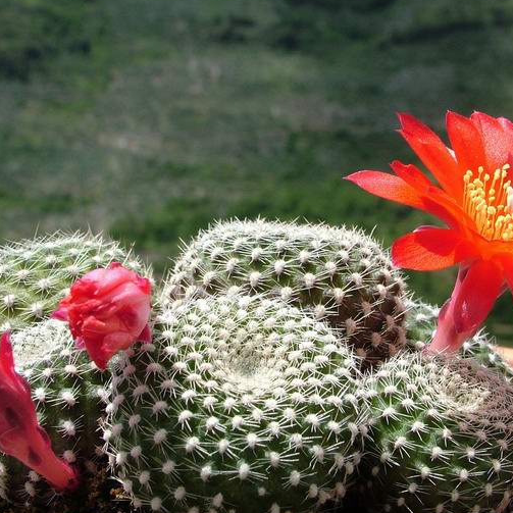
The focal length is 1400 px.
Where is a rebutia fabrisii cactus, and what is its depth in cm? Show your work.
Position in the image: (236, 419)
Edges: (107, 448), (356, 393)
Apparent span = sqrt((356 - 107)^2 + (448 - 393)^2) = 255 px
Actual span: about 3.4 cm
Depth = focal length * actual span / apparent span = 1400 * 3.4 / 255 = 18.7 cm
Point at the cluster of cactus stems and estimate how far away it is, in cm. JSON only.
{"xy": [243, 389], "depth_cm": 18.9}
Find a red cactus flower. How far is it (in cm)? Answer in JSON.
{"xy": [512, 219], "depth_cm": 19.8}
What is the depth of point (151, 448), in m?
0.186
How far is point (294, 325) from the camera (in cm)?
19.8
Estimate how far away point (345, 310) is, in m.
0.210
